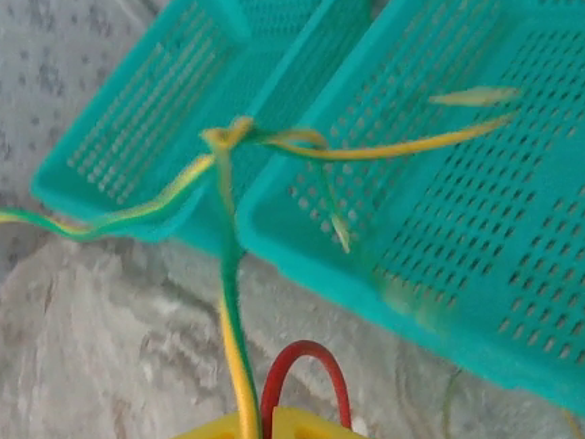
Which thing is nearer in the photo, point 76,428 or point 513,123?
point 513,123

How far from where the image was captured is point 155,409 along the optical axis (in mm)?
421

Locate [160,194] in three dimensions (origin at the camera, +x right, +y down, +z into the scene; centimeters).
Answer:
(-14.9, -2.8, 59.0)

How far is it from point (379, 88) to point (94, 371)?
35.5cm

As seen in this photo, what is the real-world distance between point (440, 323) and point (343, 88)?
0.19 metres

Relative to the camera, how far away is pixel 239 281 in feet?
1.50

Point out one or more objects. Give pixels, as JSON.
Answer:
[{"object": "knot", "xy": [228, 134]}]

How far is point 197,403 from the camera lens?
0.41 m

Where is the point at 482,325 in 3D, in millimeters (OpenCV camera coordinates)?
(118, 67, 336)

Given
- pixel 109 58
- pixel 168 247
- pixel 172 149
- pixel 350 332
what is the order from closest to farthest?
pixel 350 332 < pixel 168 247 < pixel 172 149 < pixel 109 58

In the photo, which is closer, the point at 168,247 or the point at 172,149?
the point at 168,247

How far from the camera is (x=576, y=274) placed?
326 millimetres

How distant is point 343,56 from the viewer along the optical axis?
0.49m

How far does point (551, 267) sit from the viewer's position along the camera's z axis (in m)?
0.34

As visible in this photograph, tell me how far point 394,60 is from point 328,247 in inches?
5.74

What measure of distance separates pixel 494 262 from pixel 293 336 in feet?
0.50

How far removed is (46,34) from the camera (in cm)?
70.2

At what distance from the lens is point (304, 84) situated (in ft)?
1.46
